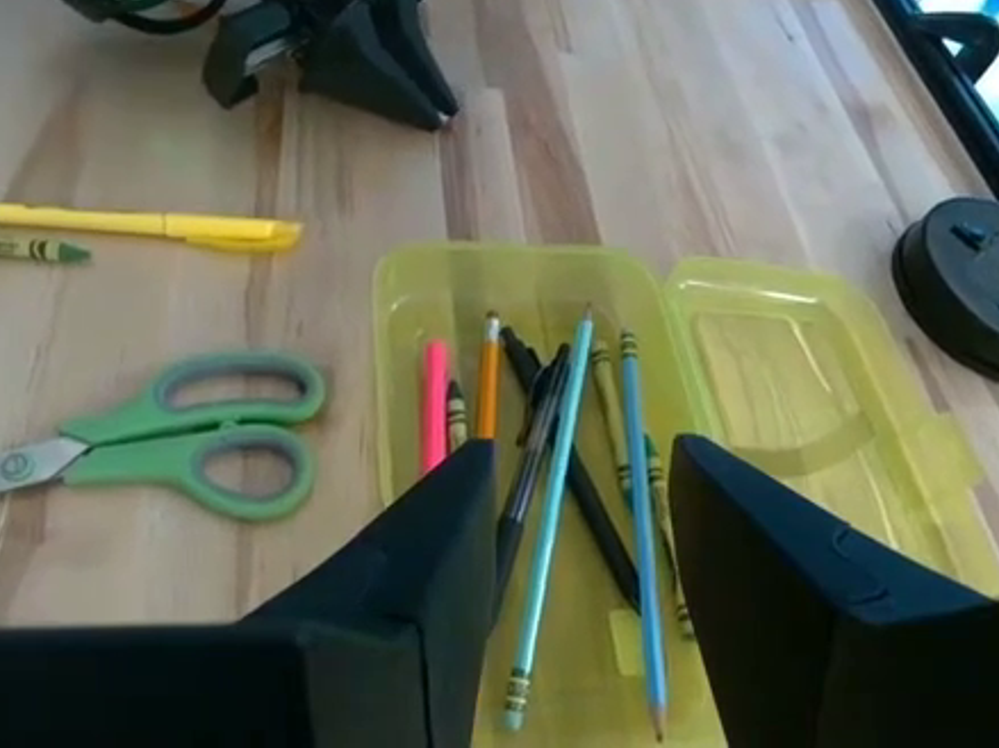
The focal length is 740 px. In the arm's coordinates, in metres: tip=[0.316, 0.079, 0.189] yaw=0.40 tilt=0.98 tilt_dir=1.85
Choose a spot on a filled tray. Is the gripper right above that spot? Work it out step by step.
Filled tray: pixel (542, 476)
Going straight down, the gripper lands at: (443, 696)
Gap right in the picture: about 0.038 m
Gap up in the picture: about 0.090 m
Picture right, in the arm's axes = (cos(yaw), sin(yaw)) = (cos(0.40), sin(0.40)) = (0.921, 0.389)
Picture up, in the arm's axes = (-sin(yaw), cos(yaw)) = (-0.389, 0.921)
Move = gap right * picture right + gap up * picture up = 0.038 * (0.921, 0.389) + 0.090 * (-0.389, 0.921) = (0.000, 0.098) m
Target = tip + move = (0.316, 0.079) + (0.000, 0.098) = (0.316, 0.177) m
Length of the move = sqrt(0.000^2 + 0.098^2) = 0.098 m
Lined up (within 0.02 m)? 0.098 >= 0.02, so no
